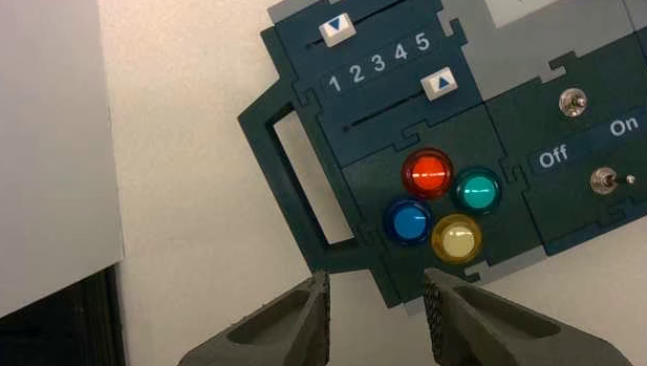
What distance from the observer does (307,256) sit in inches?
11.96

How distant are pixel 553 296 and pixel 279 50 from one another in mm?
295

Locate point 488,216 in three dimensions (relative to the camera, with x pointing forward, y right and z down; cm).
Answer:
(28.7, 10.6, 2.2)

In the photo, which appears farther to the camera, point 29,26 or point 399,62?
point 29,26

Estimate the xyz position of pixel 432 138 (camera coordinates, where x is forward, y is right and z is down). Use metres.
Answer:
(0.286, 0.069, -0.028)

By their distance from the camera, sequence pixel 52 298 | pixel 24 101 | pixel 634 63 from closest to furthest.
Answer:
pixel 634 63
pixel 24 101
pixel 52 298

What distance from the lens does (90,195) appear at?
14.41 inches

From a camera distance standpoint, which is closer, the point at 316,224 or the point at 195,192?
the point at 316,224

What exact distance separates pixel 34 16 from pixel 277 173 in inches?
7.69

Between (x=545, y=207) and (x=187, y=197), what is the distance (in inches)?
11.04

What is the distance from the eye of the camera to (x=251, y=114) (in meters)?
0.298

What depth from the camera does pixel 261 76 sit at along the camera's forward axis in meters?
0.378

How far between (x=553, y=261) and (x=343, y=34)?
25.4 cm

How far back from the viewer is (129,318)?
408mm

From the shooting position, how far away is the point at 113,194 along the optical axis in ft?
1.294

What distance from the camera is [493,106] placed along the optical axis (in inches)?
11.07

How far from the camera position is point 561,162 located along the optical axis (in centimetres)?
27.9

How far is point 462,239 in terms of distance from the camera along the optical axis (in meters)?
0.281

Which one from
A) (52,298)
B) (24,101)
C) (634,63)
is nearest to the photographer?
(634,63)

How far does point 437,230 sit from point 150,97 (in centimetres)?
25.9

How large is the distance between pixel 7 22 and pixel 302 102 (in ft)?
0.623

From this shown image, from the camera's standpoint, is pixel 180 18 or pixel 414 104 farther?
pixel 180 18

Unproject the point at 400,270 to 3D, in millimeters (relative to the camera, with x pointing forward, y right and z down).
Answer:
(295, 51, 58)
